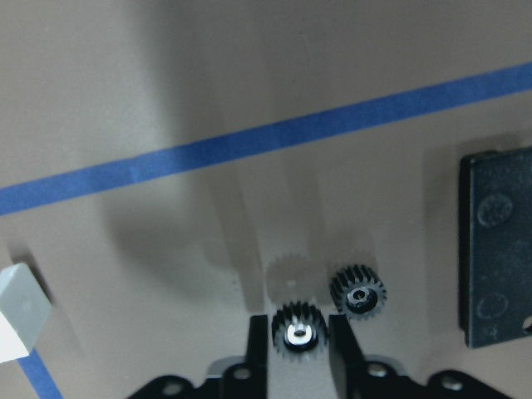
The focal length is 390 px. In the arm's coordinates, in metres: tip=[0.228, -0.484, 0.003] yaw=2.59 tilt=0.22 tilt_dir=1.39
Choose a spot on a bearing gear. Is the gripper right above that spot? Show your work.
Bearing gear: at (297, 333)
Going straight down, the gripper lands at: (298, 339)
Offset right in the image ≈ -0.001 m
Offset up in the image ≈ 0.002 m
Image right, in the arm's axes = (cos(yaw), sin(yaw)) = (cos(2.59), sin(2.59)) = (-0.852, 0.524)
Image up, in the arm's axes = (-sin(yaw), cos(yaw)) = (-0.524, -0.852)
Move = offset right × image right + offset up × image up = -0.001 × (-0.852, 0.524) + 0.002 × (-0.524, -0.852) = (0.000, -0.002) m
Goal = tip + move = (0.228, -0.484) + (0.000, -0.002) = (0.228, -0.486) m
Length of the move = √(0.000² + (-0.002)²) = 0.002 m
Lined up (within 0.02 m)? 0.002 < 0.02, so yes
